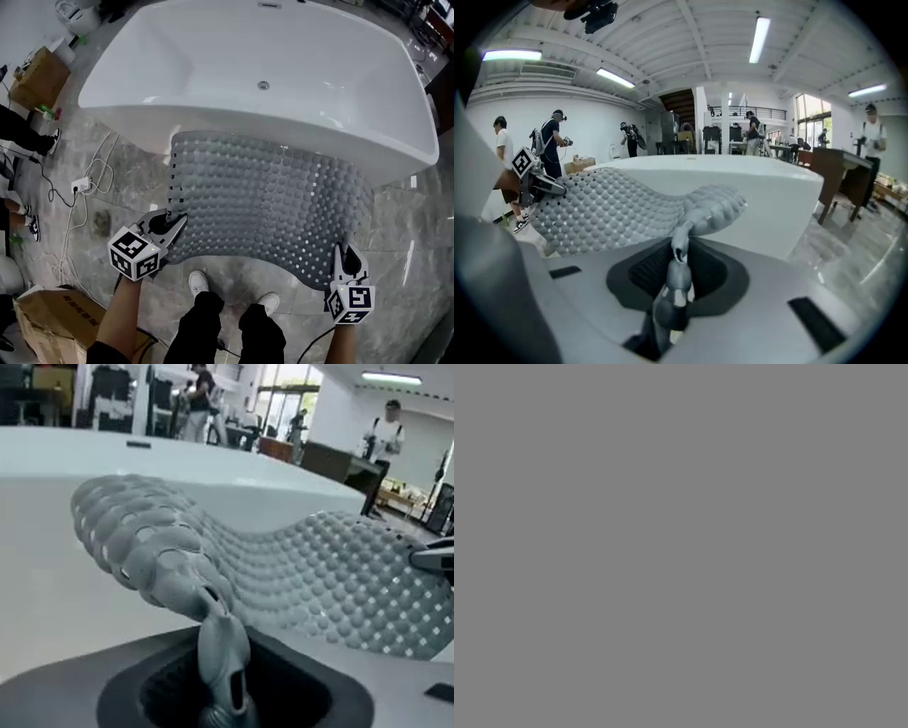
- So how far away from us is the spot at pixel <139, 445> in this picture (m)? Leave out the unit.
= 0.73
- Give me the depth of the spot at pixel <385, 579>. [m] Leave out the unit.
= 0.29
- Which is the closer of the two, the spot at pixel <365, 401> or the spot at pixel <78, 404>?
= spot at pixel <78, 404>
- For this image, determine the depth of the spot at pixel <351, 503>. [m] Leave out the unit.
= 0.65
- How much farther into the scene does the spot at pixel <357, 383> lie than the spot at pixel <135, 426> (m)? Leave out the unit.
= 1.57
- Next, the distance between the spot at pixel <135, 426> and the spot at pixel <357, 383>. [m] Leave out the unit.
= 5.41
